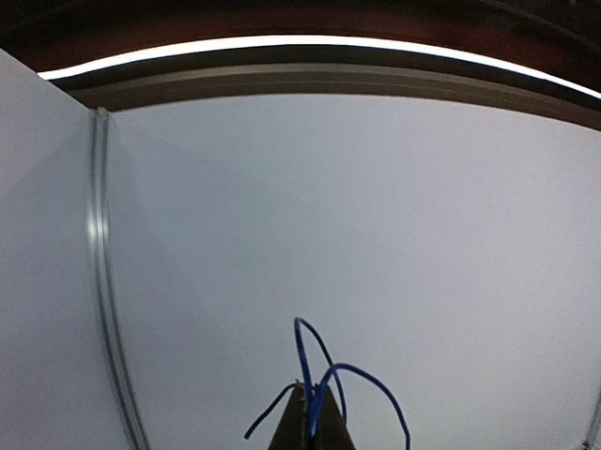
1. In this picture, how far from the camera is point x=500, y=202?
Roughly 20.8 in
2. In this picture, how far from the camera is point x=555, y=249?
Roughly 21.6 in
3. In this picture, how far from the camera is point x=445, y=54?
Roughly 82.4 in
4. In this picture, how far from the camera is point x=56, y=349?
Roughly 12.1 in
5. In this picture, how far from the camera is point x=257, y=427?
Roughly 19.2 in
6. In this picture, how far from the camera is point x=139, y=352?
Roughly 18.4 in
